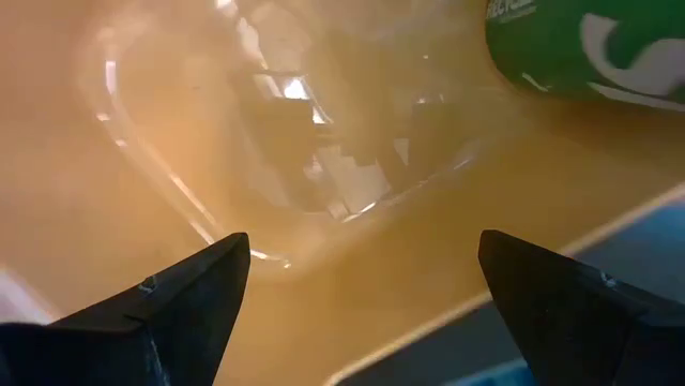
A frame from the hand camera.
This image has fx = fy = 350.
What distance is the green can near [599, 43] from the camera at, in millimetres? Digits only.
87
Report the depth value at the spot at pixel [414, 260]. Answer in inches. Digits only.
5.7
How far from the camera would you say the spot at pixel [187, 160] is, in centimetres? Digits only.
16.9
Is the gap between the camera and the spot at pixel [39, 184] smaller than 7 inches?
Yes
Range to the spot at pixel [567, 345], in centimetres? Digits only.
7.3
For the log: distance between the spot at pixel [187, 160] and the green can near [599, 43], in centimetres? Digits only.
16.3
